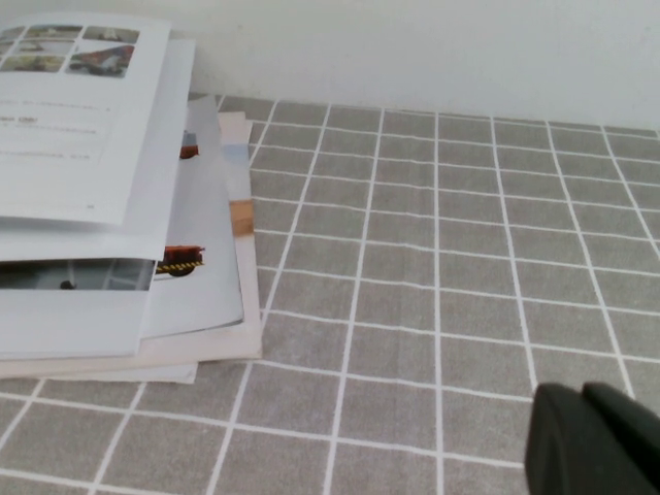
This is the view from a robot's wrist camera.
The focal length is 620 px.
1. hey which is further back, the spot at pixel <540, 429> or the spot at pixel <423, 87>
the spot at pixel <423, 87>
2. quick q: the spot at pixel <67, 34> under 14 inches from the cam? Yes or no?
no
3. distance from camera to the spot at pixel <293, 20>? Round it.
18 inches
